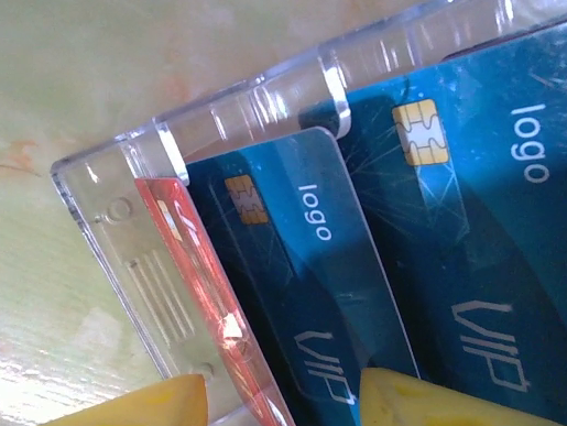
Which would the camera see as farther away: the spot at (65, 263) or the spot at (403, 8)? The more distant is the spot at (403, 8).
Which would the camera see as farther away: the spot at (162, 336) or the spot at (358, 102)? The more distant is the spot at (162, 336).
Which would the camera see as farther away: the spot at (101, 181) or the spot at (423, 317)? The more distant is the spot at (101, 181).
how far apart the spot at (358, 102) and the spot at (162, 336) I'd say 97 mm.
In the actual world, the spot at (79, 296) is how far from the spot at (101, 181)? Just about 36 mm.
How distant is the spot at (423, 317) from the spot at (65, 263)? They're about 101 mm apart.
